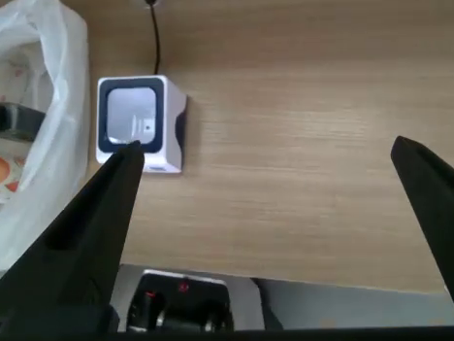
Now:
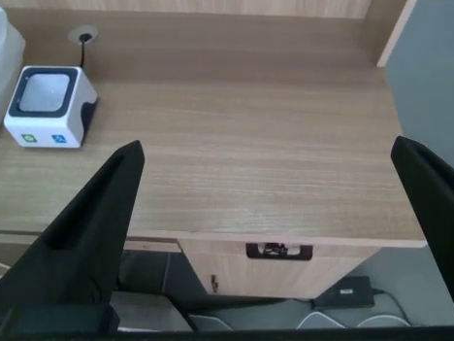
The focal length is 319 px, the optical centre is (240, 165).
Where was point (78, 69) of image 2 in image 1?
[162, 78]
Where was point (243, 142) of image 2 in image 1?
[381, 160]
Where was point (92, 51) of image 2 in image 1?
[166, 19]
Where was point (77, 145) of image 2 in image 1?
[177, 170]
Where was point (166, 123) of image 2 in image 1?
[277, 133]
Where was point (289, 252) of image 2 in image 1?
hidden
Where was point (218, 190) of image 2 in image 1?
[353, 232]
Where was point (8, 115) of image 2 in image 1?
[98, 147]
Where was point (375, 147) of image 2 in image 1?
out of view
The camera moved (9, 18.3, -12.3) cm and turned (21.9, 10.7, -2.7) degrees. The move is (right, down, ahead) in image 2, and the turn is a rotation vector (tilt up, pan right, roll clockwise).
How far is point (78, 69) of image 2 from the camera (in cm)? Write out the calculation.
Match in image 1: (162, 78)
Lens distortion: small
With the camera's turn undone = (162, 78) rotated by (-21.9, -10.7, 2.7) degrees = (100, 196)
Disparity in y = 196 - 69 = 127 px
Pixels from centre = 196 - 165 = 31 px
Depth = (focal length * move down - pixels from centre * move ahead) / disparity = (319 * 18.3 - 31 * (-12.3)) / 127 = (5837.7 - (-381.3)) / 127 = 6219 / 127 = 49.0 cm
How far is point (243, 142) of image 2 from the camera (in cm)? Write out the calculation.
Match in image 1: (381, 160)
Lens distortion: small
With the camera's turn undone = (381, 160) rotated by (-21.9, -10.7, 2.7) degrees = (318, 290)
Disparity in y = 290 - 142 = 148 px
Pixels from centre = 290 - 165 = 125 px
Depth = (focal length * move down - pixels from centre * move ahead) / disparity = (319 * 18.3 - 125 * (-12.3)) / 148 = (5837.7 - (-1537.5)) / 148 = 7375.2 / 148 = 49.8 cm
